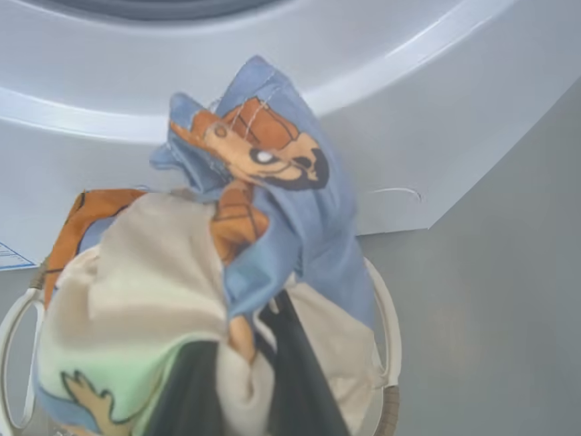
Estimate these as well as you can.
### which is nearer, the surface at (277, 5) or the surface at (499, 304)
The surface at (277, 5).

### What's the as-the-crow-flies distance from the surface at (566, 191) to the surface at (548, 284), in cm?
About 17.7 cm.

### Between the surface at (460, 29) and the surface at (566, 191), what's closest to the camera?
The surface at (460, 29).

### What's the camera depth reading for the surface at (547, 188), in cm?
About 53.0 cm.

